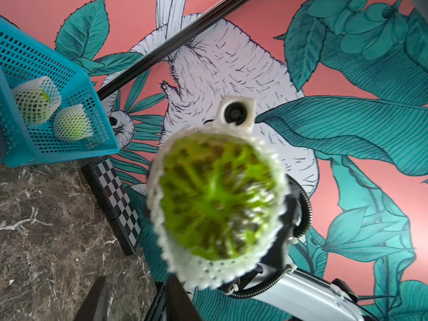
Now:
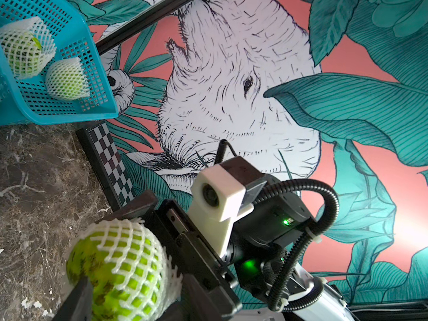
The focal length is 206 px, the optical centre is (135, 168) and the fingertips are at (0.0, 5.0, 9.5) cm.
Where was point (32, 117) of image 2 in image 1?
[41, 157]
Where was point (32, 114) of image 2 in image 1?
[41, 155]
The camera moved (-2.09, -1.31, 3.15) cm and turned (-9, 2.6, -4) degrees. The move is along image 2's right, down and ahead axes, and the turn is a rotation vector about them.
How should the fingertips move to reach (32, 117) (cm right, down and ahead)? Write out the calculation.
Match in image 1: (41, 157)
Lens distortion: small
With the camera's turn undone = (41, 157) rotated by (9, -2.6, 4) degrees = (29, 116)
Shift in x = 29 - 32 = -3 px, too small to triangulate
Depth by eye ≈ 27.3 cm
Right of the camera ≈ -13.6 cm
Down from the camera ≈ -6.4 cm
From the fingertips = (right, down, depth) - fingertips = (-13.6, -6.4, 27.3) - (0.0, 5.0, 9.5) = (-13.6, -11.4, 17.8) cm
Would the fingertips close on that exact spot? no
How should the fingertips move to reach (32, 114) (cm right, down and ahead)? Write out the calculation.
Match in image 1: (41, 155)
Lens distortion: small
With the camera's turn undone = (41, 155) rotated by (9, -2.6, 4) degrees = (29, 114)
Shift in x = 29 - 32 = -3 px, too small to triangulate
Depth by eye ≈ 27.4 cm
Right of the camera ≈ -13.6 cm
Down from the camera ≈ -6.8 cm
From the fingertips = (right, down, depth) - fingertips = (-13.6, -6.8, 27.4) - (0.0, 5.0, 9.5) = (-13.6, -11.8, 17.9) cm
Would the fingertips close on that exact spot? no
